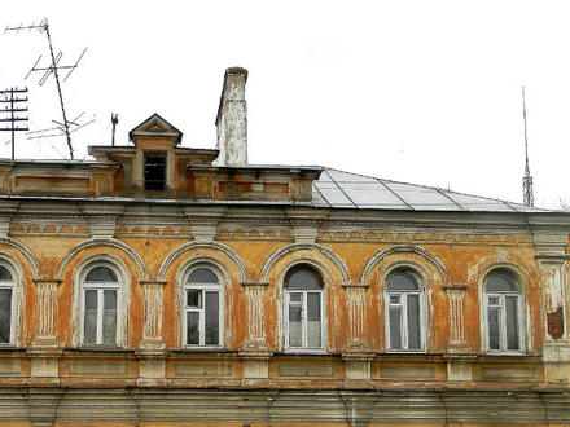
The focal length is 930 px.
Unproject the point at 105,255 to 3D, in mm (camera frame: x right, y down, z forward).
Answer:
(-3667, 857, 18808)

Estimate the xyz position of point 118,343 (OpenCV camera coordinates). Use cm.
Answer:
(-335, 262, 1850)

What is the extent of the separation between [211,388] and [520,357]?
252 inches

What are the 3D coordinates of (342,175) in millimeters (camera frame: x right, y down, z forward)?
(1391, -925, 22990)

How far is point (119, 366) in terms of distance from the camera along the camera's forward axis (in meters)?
18.3

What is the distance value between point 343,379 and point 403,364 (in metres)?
1.28

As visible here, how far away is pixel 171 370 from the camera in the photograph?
18407 mm

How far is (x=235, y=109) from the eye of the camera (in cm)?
2180

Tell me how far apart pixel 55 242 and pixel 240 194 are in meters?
4.04

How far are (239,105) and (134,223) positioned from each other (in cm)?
441

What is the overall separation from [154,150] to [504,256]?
25.4 feet

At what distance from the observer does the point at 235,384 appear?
18.4 meters

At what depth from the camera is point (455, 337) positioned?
63.9ft

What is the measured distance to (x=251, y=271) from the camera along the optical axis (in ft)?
63.1

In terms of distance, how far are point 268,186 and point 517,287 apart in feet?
18.7

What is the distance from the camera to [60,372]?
1807 cm

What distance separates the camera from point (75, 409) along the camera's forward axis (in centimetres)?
1791

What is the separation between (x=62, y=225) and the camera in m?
18.8
